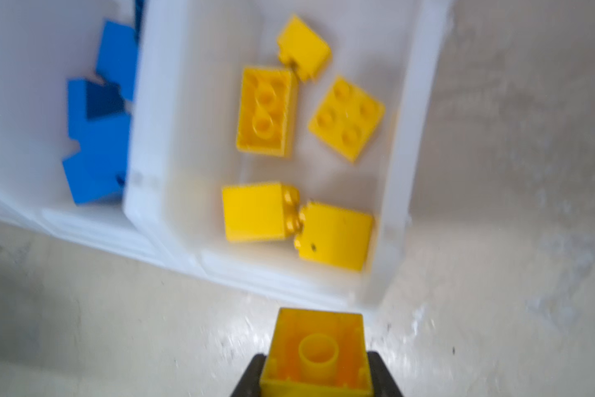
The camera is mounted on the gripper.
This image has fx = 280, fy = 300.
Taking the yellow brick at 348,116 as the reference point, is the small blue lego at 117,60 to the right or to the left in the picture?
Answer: left
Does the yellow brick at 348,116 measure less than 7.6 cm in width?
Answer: yes
